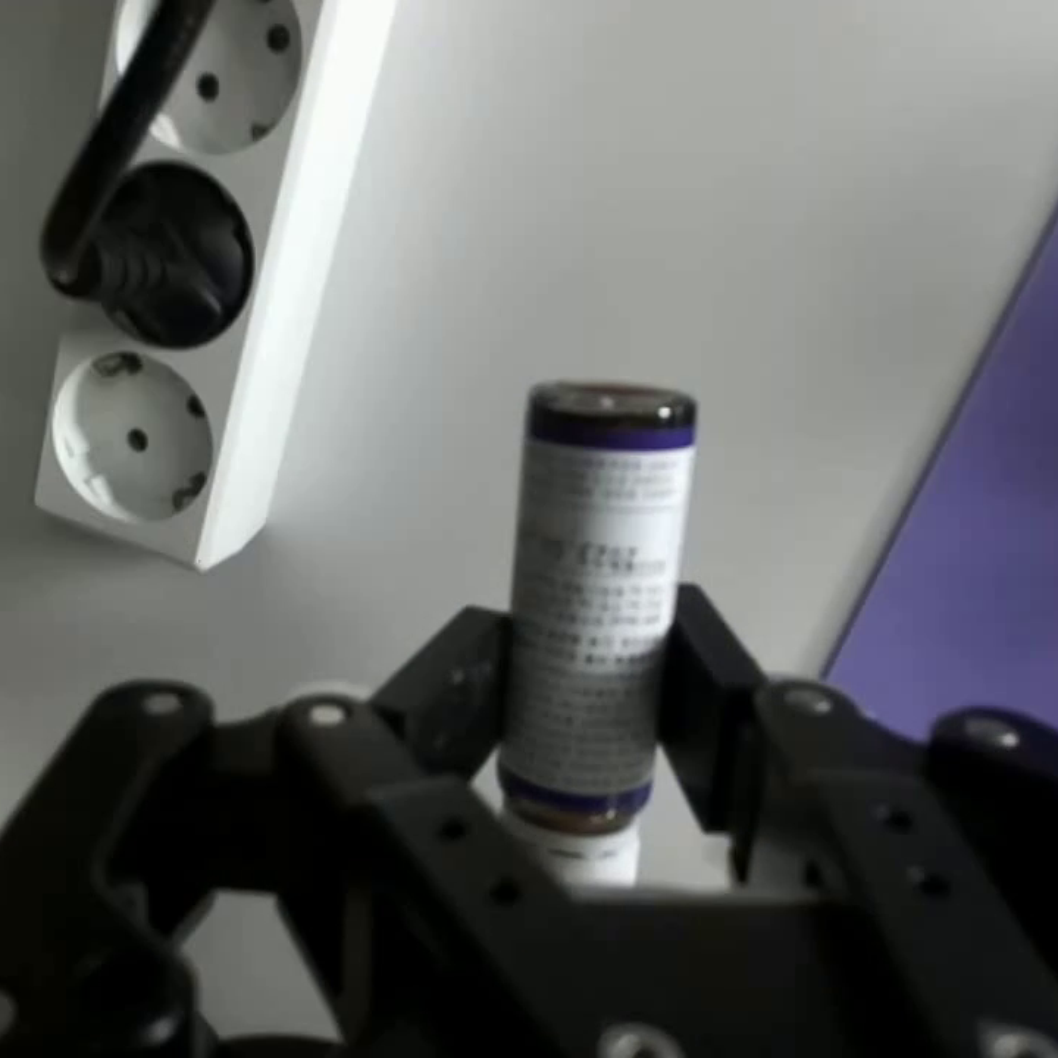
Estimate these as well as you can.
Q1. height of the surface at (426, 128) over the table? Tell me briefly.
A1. It's 0.0 centimetres up.

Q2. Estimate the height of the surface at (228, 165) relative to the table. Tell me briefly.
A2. It's 4.0 centimetres up.

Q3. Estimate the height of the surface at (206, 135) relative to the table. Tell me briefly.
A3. Its height is 3.5 centimetres.

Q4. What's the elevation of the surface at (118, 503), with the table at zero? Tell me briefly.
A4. It's 3.4 centimetres up.

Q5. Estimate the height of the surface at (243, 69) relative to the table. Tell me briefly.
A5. It's 3.2 centimetres up.

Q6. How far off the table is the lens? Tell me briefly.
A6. It's 25.8 centimetres up.

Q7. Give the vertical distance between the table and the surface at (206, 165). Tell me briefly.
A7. It's 4.0 centimetres up.

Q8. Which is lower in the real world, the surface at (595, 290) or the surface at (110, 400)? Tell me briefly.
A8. It's the surface at (595, 290).

